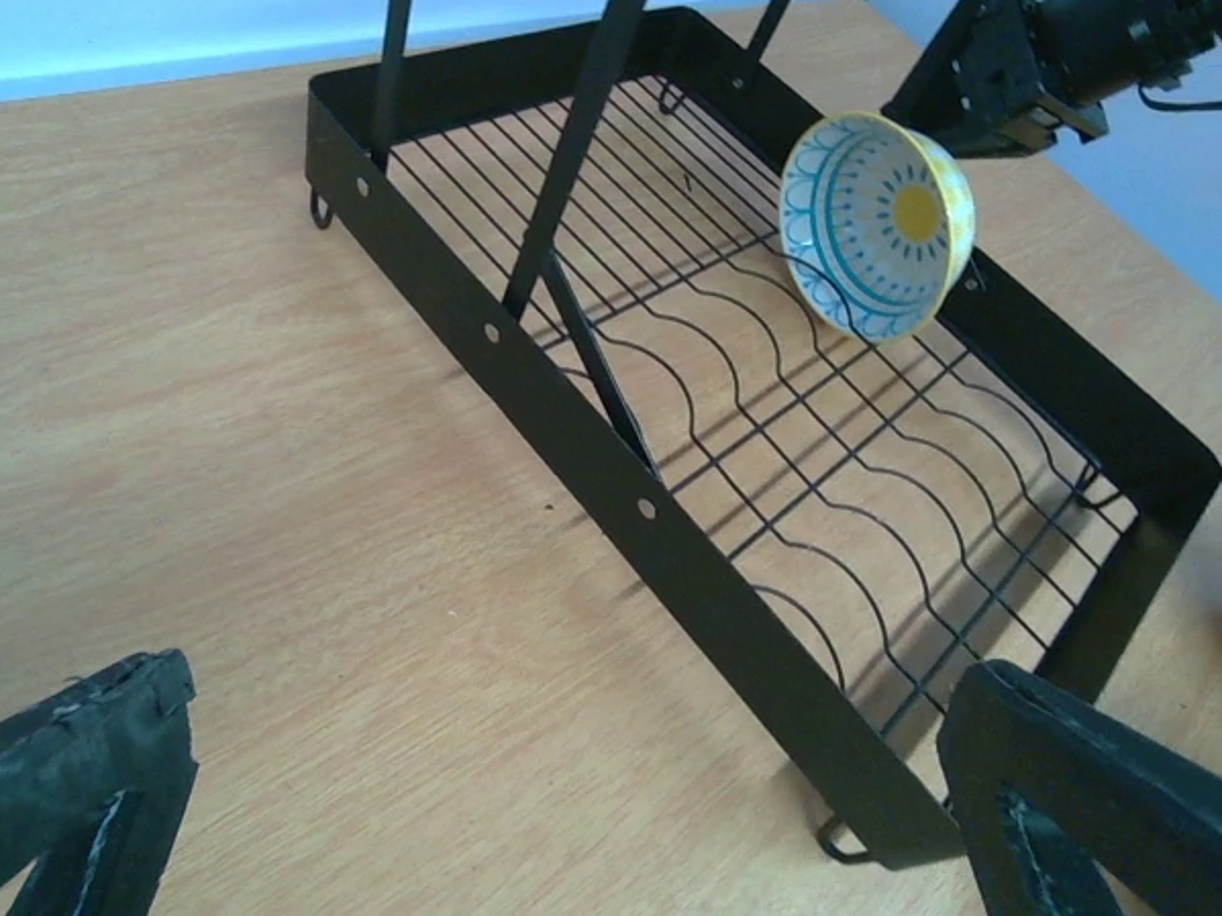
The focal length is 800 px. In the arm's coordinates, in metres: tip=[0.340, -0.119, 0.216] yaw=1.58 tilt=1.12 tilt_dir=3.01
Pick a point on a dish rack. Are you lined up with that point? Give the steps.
Dish rack: pixel (857, 519)
Where the gripper would land if lowered vertically: (389, 898)
Offset right in the picture ≈ 0.207 m
Offset up in the picture ≈ 0.173 m
Picture right, in the arm's axes = (cos(yaw), sin(yaw)) = (cos(1.58), sin(1.58)) = (-0.009, 1.000)
Picture up, in the arm's axes = (-sin(yaw), cos(yaw)) = (-1.000, -0.009)
Move = offset right × picture right + offset up × picture up = 0.207 × (-0.009, 1.000) + 0.173 × (-1.000, -0.009) = (-0.175, 0.205) m
New position = tip + move = (0.340, -0.119) + (-0.175, 0.205) = (0.165, 0.086) m
Length of the move = √((-0.175)² + 0.205²) = 0.270 m
Lined up (within 0.02 m)? 0.270 ≥ 0.02, so no
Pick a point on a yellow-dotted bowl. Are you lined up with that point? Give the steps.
Yellow-dotted bowl: pixel (880, 221)
Where the gripper would land if lowered vertically: (389, 898)
Offset right in the picture ≈ 0.217 m
Offset up in the picture ≈ 0.328 m
Picture right, in the arm's axes = (cos(yaw), sin(yaw)) = (cos(1.58), sin(1.58)) = (-0.009, 1.000)
Picture up, in the arm's axes = (-sin(yaw), cos(yaw)) = (-1.000, -0.009)
Move = offset right × picture right + offset up × picture up = 0.217 × (-0.009, 1.000) + 0.328 × (-1.000, -0.009) = (-0.330, 0.214) m
New position = tip + move = (0.340, -0.119) + (-0.330, 0.214) = (0.010, 0.095) m
Length of the move = √((-0.330)² + 0.214²) = 0.393 m
Lined up (within 0.02 m)? 0.393 ≥ 0.02, so no
